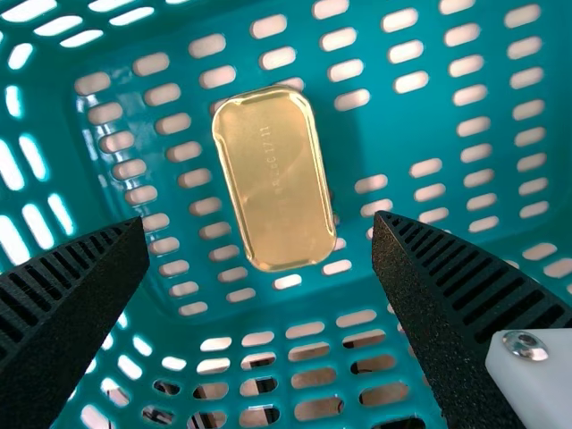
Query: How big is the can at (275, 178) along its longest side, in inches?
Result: 3.6 inches
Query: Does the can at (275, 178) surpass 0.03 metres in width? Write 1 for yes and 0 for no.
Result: 1
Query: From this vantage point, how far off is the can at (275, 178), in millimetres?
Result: 168 millimetres
